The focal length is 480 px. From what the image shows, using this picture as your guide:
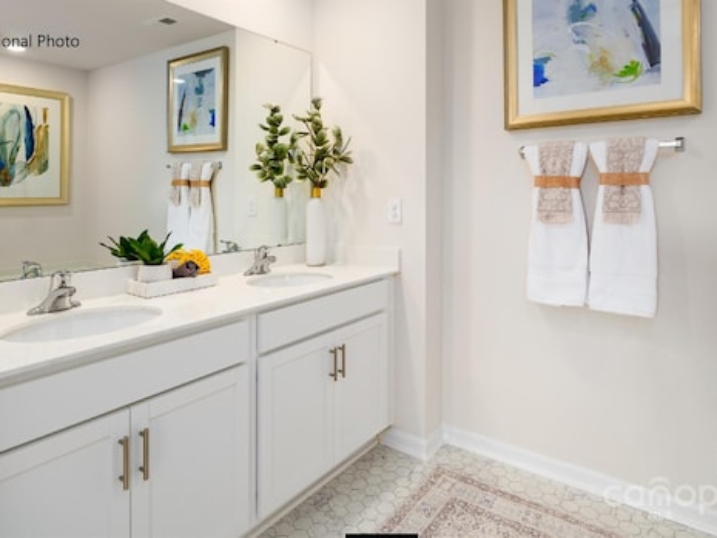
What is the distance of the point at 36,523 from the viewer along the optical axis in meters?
1.07

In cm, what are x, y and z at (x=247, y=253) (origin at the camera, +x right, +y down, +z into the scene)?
(-50, -7, 221)

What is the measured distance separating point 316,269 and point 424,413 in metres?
0.85

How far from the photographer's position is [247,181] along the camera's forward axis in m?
2.23

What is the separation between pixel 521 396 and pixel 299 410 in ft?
3.34

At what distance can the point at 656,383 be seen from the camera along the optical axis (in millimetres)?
1758

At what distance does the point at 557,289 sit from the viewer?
1.87 meters

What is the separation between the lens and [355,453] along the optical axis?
216 centimetres

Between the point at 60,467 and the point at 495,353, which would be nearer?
the point at 60,467

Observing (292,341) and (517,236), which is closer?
(292,341)

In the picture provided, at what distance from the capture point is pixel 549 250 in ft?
6.17

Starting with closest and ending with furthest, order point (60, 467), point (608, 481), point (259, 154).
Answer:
point (60, 467) < point (608, 481) < point (259, 154)

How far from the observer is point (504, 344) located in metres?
2.13

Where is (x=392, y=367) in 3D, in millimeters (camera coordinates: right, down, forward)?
(165, 467, 2244)

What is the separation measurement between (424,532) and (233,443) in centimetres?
78

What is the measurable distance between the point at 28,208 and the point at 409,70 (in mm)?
1569

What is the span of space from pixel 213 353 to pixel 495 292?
4.22 ft

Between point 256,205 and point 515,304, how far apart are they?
4.20 ft

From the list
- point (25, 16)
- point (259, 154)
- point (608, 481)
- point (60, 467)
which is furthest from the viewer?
point (259, 154)

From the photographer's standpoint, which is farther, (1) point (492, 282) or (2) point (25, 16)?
(1) point (492, 282)

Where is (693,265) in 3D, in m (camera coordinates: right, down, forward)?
(1.21, -0.01, 1.65)

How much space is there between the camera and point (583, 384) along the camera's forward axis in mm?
1926

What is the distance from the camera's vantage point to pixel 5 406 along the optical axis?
1005 mm
